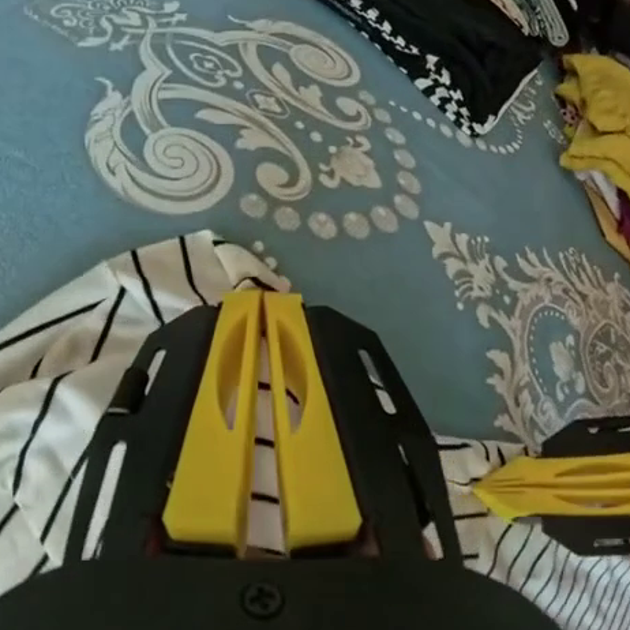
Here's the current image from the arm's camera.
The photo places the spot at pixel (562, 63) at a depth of 51.7 cm.
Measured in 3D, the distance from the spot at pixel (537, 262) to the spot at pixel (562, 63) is 49.6 cm.
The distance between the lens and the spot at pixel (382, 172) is 26.9 cm.
